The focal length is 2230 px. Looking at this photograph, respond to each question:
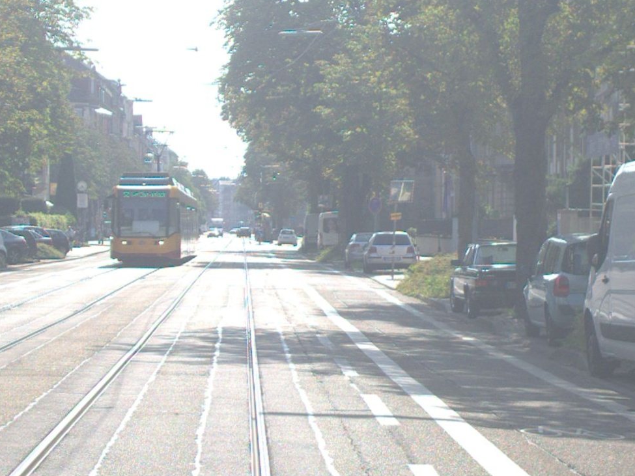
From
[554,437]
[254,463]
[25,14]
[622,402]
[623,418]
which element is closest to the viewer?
[254,463]

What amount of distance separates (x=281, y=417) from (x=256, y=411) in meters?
0.20

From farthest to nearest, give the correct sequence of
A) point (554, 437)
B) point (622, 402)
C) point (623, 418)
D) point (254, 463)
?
1. point (622, 402)
2. point (623, 418)
3. point (554, 437)
4. point (254, 463)

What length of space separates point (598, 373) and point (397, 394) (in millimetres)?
5587

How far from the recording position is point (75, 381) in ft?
69.3

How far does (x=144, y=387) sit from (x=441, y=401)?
2.89 metres

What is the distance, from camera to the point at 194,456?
14.6m

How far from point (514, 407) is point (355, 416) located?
2.03m

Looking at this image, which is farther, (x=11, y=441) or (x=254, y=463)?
(x=11, y=441)

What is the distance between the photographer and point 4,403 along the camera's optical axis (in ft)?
60.6

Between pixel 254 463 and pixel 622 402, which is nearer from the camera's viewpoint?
pixel 254 463

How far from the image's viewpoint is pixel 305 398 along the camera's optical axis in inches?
774

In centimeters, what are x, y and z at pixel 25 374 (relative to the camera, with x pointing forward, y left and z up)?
(2221, 292, -135)

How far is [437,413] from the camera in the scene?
18.2 m

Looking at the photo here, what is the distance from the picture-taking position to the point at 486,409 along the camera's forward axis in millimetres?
19143

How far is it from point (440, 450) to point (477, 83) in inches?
1114

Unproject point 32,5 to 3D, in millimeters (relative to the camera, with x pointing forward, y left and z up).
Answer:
(73941, 9452, 7673)

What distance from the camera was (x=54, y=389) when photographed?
20286 millimetres

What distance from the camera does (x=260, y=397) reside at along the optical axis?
775 inches

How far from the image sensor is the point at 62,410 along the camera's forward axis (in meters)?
17.8

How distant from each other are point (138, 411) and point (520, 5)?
17.8m

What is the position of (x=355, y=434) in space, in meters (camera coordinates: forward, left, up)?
(16.20, -0.28, -1.42)
